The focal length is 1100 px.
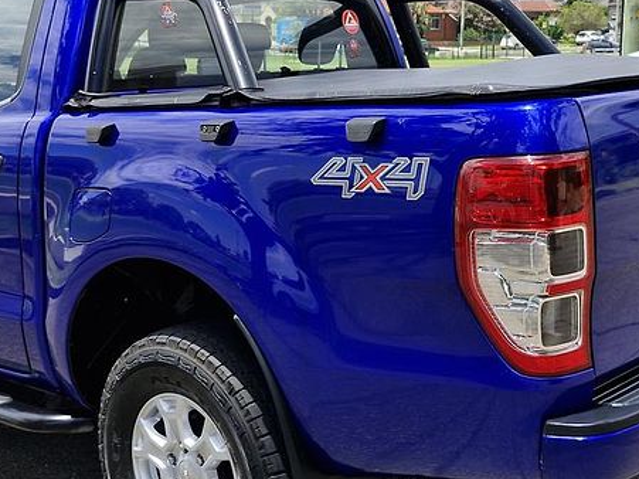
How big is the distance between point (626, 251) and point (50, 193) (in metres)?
1.89

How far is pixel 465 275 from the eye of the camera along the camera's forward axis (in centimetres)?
258

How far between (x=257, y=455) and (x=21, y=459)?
2054 mm

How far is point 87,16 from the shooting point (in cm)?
384

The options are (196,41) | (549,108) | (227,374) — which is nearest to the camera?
(549,108)

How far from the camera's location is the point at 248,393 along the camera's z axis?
10.1ft

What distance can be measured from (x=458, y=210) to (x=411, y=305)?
28 centimetres

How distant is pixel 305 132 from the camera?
2864mm

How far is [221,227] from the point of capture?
3.06m

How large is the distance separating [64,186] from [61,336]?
1.69ft

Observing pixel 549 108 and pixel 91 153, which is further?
pixel 91 153

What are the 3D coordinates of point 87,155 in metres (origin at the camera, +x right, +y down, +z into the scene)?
(-0.73, -0.26, 3.50)

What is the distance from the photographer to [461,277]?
8.50ft

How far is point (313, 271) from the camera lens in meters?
2.86

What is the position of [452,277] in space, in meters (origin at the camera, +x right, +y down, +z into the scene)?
(0.32, 0.09, 2.61)

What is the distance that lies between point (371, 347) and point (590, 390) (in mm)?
551

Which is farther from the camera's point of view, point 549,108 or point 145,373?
point 145,373

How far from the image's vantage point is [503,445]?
266 centimetres

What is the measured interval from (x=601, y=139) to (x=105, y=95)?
1.79 m

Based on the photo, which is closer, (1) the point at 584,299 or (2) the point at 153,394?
(1) the point at 584,299

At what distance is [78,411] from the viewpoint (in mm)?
3934

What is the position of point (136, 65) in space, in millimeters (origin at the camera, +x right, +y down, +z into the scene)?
(-639, -608, 3904)

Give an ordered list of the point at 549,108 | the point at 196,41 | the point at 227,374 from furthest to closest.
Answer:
1. the point at 196,41
2. the point at 227,374
3. the point at 549,108
